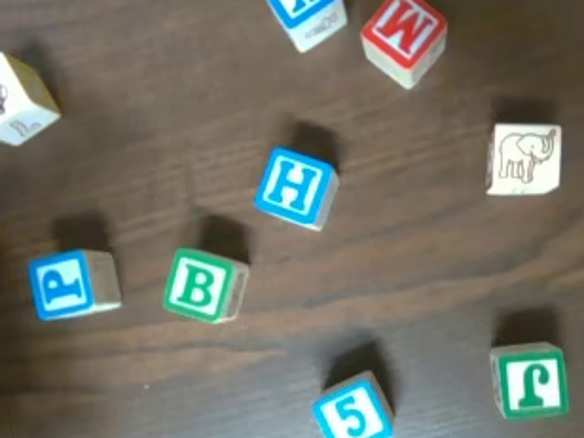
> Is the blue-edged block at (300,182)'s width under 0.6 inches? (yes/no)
no
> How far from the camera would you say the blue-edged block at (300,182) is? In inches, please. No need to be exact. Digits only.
11
